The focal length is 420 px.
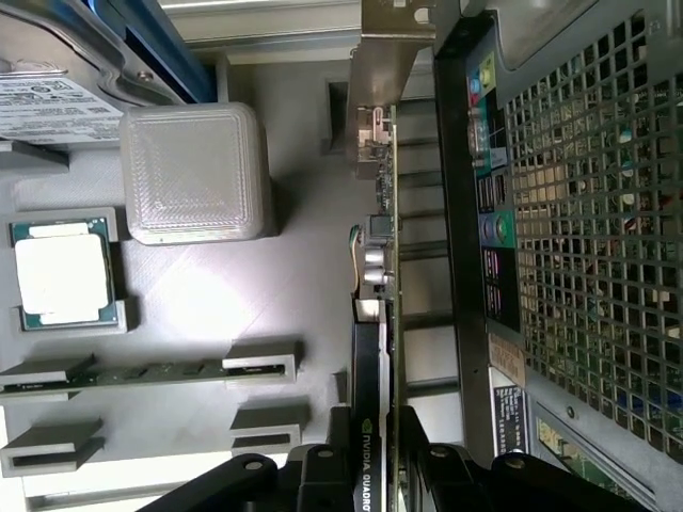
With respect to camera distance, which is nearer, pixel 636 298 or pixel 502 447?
pixel 636 298

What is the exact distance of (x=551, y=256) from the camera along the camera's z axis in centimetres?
15.9

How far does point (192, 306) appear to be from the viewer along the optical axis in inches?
8.95

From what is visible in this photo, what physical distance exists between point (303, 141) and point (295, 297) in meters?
0.08

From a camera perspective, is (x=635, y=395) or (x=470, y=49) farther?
(x=470, y=49)

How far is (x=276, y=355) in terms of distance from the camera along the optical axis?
0.705 feet

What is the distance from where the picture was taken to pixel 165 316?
0.23 m

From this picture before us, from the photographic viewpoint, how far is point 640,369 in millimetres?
118

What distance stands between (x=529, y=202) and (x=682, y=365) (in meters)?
0.09

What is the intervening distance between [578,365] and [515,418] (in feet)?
0.31

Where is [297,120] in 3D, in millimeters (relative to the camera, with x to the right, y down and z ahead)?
(-23, -76, 225)

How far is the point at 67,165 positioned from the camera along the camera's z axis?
215mm

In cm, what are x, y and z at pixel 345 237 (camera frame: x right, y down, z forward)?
(0.3, -1.3, 23.0)

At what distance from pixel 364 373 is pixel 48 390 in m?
0.17

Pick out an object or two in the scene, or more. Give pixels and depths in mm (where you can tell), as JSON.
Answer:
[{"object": "silver bracket", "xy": [388, 65]}, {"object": "grey parts tray", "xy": [213, 321], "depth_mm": 229}, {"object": "gpu", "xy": [368, 373], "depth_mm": 136}]

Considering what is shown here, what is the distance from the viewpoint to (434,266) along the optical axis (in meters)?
0.24

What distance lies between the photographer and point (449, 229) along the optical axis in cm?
22.6

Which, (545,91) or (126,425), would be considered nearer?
(545,91)
